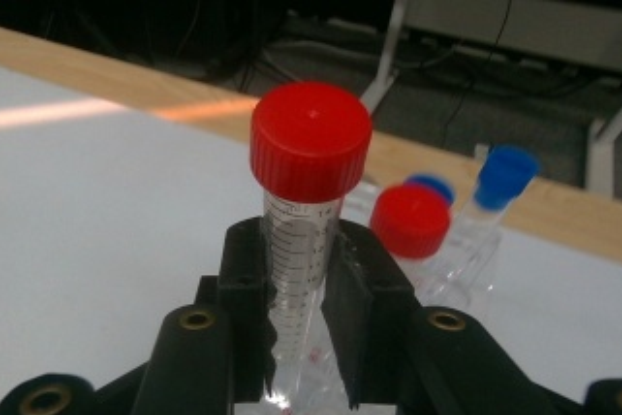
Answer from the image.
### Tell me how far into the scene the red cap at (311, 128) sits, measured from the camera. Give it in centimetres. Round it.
It's about 6 centimetres away.

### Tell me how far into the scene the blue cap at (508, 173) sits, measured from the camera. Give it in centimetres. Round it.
It's about 14 centimetres away.

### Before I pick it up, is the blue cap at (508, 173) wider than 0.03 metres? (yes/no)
no

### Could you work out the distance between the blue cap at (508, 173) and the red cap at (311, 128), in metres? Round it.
~0.12 metres

